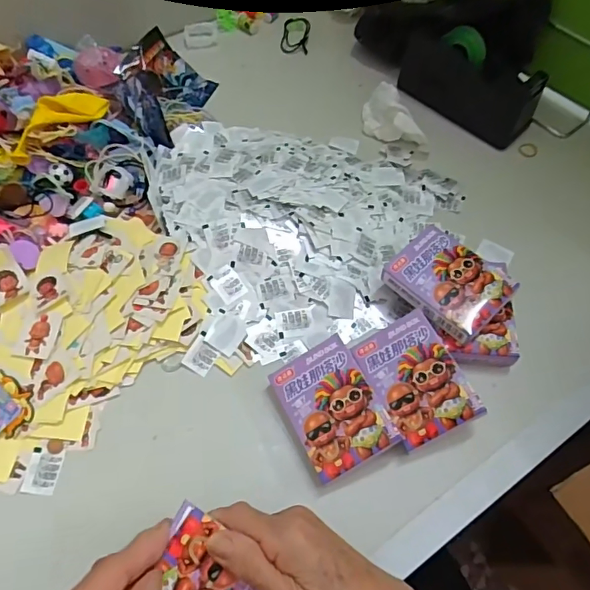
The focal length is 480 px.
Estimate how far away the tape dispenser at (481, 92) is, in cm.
52.2
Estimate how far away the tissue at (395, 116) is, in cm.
51.7
